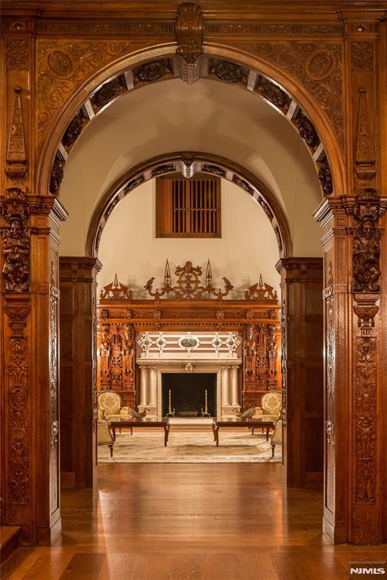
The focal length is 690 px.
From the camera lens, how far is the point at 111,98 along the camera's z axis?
6016mm

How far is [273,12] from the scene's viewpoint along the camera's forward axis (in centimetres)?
568

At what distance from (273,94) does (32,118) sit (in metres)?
2.05

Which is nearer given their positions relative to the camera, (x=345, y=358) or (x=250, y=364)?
(x=345, y=358)

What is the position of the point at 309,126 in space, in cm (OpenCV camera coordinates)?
(98, -139, 588)

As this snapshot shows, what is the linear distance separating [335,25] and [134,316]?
1077cm

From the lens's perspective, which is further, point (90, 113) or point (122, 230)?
point (122, 230)

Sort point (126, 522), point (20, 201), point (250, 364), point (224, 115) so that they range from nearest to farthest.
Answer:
point (20, 201) < point (126, 522) < point (224, 115) < point (250, 364)

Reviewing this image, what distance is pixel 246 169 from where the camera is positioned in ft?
29.1

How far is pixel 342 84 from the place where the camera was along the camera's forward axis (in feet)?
18.6

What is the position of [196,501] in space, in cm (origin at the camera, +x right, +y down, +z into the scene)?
(3, 229, 754)

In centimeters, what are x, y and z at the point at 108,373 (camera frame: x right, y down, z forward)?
(-191, 188, 1559)

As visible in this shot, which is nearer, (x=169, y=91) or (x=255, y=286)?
(x=169, y=91)

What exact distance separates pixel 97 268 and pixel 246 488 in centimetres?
336

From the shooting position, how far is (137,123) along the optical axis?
798cm

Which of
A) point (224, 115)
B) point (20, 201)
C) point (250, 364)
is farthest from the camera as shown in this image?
point (250, 364)

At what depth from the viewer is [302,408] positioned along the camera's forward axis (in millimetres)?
8445

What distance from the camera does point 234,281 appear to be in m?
16.1

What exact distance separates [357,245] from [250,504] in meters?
3.29

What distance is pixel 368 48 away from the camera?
5.67 meters

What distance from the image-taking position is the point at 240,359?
15820 mm

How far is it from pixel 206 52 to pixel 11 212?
207 cm

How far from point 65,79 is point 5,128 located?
2.06 feet
